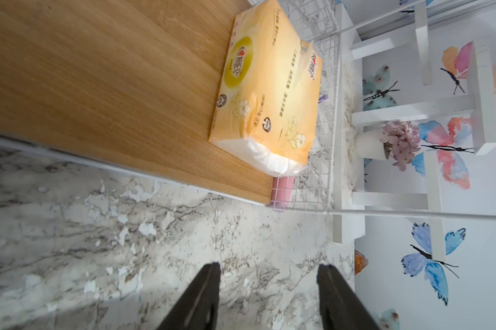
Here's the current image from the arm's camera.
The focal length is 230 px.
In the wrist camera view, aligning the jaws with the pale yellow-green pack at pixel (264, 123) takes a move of 3 millimetres left and 26 millimetres up.
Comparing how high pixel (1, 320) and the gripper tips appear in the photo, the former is lower.
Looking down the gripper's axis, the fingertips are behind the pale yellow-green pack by 97 millimetres.
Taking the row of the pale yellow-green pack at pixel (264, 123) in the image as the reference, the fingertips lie below it.
